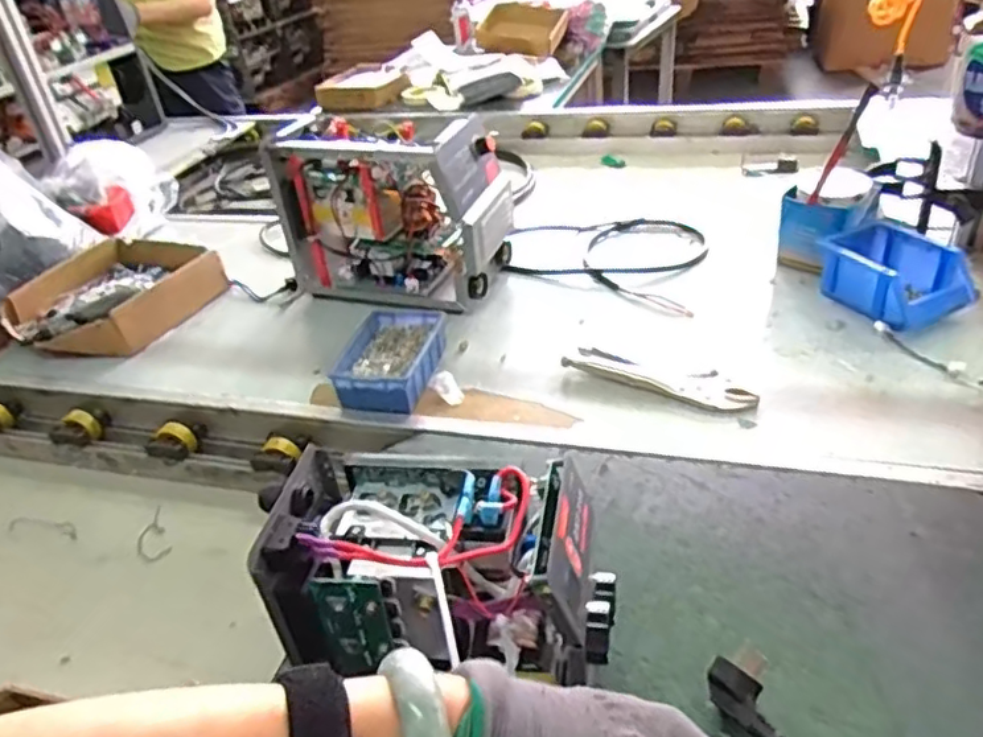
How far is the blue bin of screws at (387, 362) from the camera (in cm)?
89.5
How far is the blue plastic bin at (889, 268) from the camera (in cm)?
90.9
